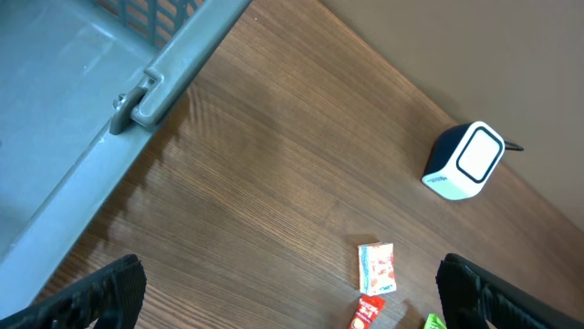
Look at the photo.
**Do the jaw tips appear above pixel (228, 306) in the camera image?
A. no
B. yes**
B. yes

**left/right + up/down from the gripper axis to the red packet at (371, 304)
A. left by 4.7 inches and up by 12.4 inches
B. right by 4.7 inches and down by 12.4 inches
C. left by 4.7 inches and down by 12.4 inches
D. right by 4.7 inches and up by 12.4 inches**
B. right by 4.7 inches and down by 12.4 inches

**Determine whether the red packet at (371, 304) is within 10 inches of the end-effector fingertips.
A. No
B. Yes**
A. No

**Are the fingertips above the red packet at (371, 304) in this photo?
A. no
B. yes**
B. yes

